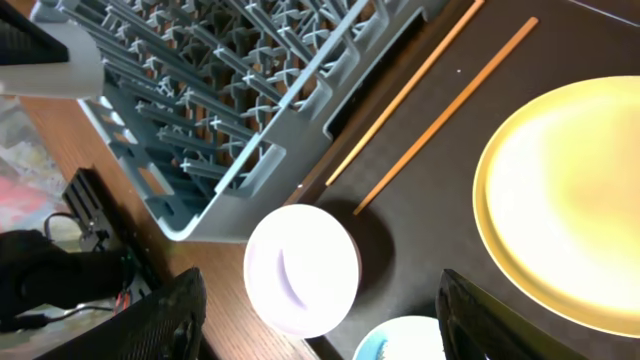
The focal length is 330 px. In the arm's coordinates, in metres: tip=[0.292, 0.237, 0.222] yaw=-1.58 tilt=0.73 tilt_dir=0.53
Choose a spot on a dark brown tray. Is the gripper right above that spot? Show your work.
Dark brown tray: pixel (430, 230)
Spot straight below the gripper: (420, 257)
Gap right in the picture ≈ 0.010 m
Gap up in the picture ≈ 0.024 m
Picture right, in the arm's axes = (cos(yaw), sin(yaw)) = (cos(-1.58), sin(-1.58)) = (-0.009, -1.000)
Picture up, in the arm's axes = (-sin(yaw), cos(yaw)) = (1.000, -0.009)
Move = gap right × picture right + gap up × picture up = 0.010 × (-0.009, -1.000) + 0.024 × (1.000, -0.009) = (0.024, -0.010) m
New position = tip + move = (0.292, 0.237) + (0.024, -0.010) = (0.316, 0.227) m
Distance to move = √(0.024² + (-0.010)²) = 0.026 m
Lined up (within 0.02 m)? 0.026 ≥ 0.02, so no
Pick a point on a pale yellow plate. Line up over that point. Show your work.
Pale yellow plate: pixel (570, 200)
Spot straight below the gripper: (420, 257)
Gap right in the picture ≈ 0.118 m
Gap up in the picture ≈ 0.047 m
Picture right, in the arm's axes = (cos(yaw), sin(yaw)) = (cos(-1.58), sin(-1.58)) = (-0.009, -1.000)
Picture up, in the arm's axes = (-sin(yaw), cos(yaw)) = (1.000, -0.009)
Move = gap right × picture right + gap up × picture up = 0.118 × (-0.009, -1.000) + 0.047 × (1.000, -0.009) = (0.046, -0.118) m
New position = tip + move = (0.292, 0.237) + (0.046, -0.118) = (0.338, 0.119) m
Distance to move = √(0.046² + (-0.118)²) = 0.127 m
Lined up already (within 0.02 m)? 0.127 ≥ 0.02, so no
